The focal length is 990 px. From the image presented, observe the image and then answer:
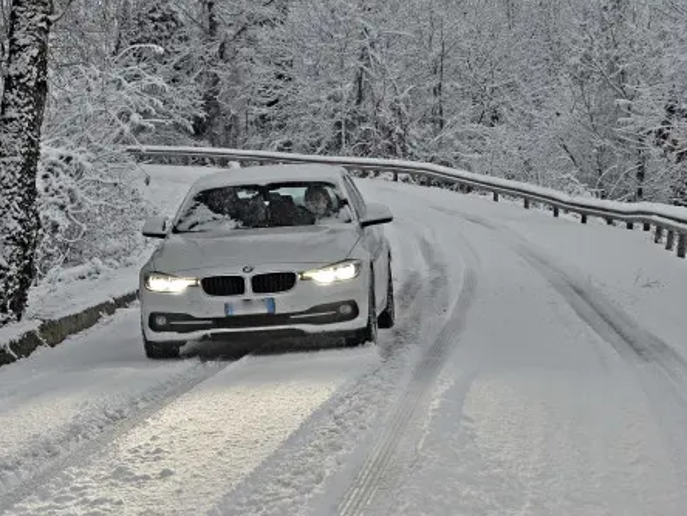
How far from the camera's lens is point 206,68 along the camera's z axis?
47.3 meters

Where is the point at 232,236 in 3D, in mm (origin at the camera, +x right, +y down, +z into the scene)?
(-984, -193, 8728)

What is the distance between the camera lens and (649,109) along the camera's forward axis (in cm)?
2835

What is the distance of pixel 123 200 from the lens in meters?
23.0

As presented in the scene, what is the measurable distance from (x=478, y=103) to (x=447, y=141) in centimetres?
466

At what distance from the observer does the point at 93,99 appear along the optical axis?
22.0 metres

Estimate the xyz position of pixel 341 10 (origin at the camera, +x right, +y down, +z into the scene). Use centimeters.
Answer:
(-12, -1161, 4619)

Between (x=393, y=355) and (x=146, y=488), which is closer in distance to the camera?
(x=146, y=488)

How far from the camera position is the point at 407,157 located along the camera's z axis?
4842 cm

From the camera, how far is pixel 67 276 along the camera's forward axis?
18149mm

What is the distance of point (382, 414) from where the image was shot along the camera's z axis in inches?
237

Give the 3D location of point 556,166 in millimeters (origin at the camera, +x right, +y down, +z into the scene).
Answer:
(8792, -3788, 41309)

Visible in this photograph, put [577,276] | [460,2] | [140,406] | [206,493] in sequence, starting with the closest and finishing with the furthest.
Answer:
[206,493] < [140,406] < [577,276] < [460,2]

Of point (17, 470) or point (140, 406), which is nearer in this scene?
point (17, 470)

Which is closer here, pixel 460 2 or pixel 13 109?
pixel 13 109

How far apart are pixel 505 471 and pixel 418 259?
35.9ft

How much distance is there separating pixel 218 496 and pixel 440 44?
49.6m

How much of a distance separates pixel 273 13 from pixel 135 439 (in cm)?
4412

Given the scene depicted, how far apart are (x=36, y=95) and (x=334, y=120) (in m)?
37.6

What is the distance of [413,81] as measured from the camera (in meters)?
50.5

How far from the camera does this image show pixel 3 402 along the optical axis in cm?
670

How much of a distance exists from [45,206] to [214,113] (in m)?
30.5

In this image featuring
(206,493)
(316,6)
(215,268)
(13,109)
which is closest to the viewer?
(206,493)
